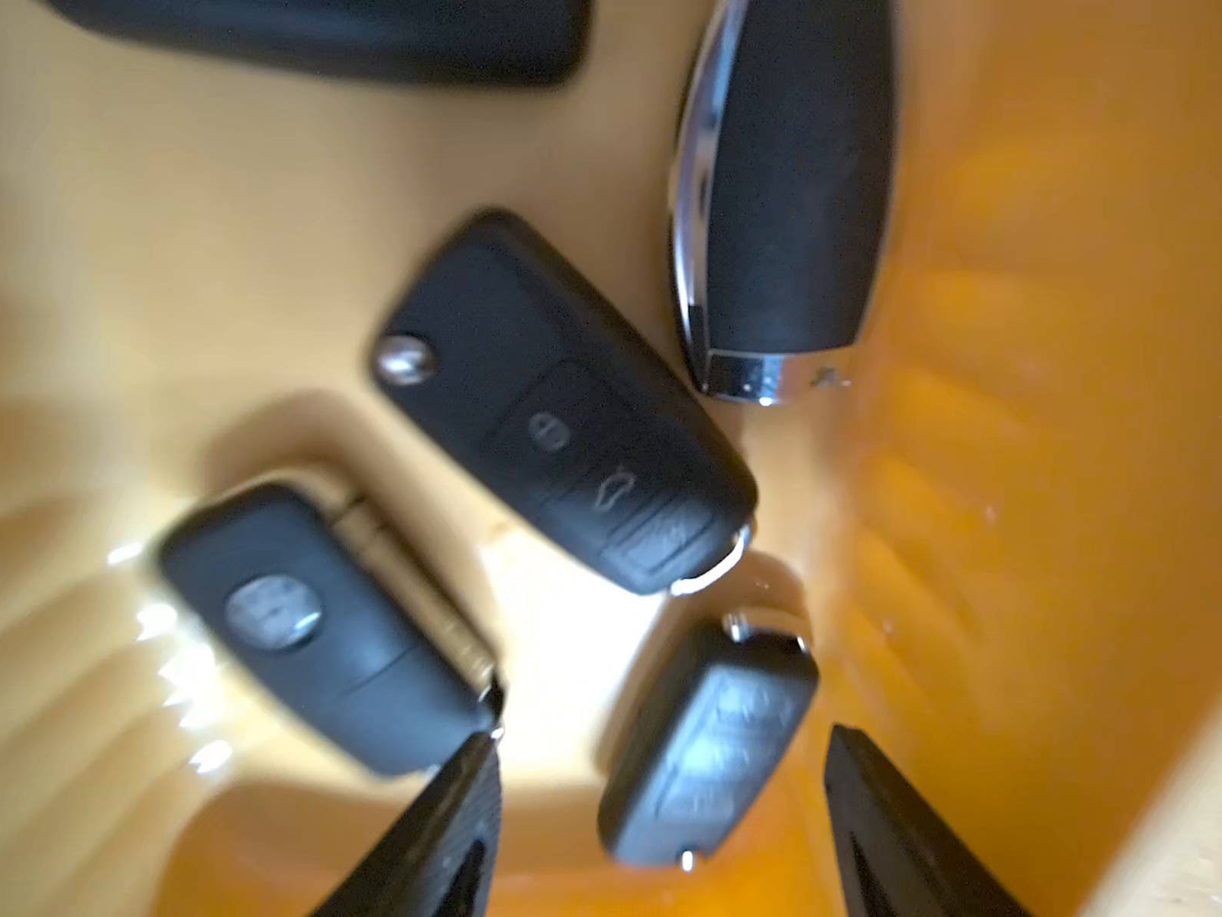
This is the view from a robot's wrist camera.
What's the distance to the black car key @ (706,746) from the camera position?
11.9 centimeters.
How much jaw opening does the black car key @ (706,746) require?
3.6 centimeters.
